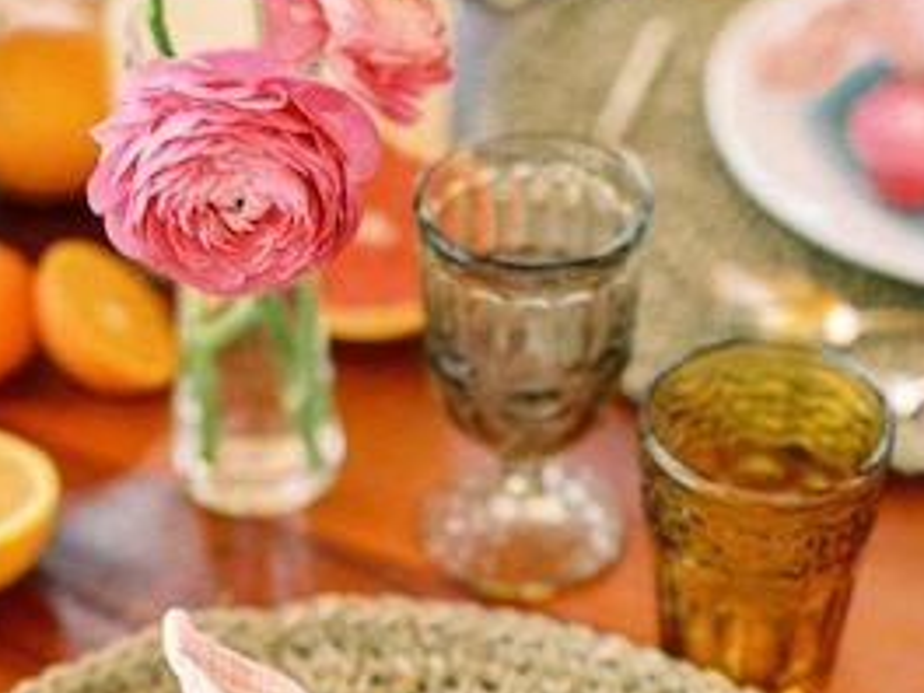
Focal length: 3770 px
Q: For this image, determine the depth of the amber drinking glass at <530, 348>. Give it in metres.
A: 1.27 metres.
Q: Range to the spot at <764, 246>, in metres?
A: 1.47 metres.
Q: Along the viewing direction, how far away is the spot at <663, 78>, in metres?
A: 1.56 metres.
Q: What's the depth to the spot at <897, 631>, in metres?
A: 1.31 metres.
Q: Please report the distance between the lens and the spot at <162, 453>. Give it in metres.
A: 1.40 metres.
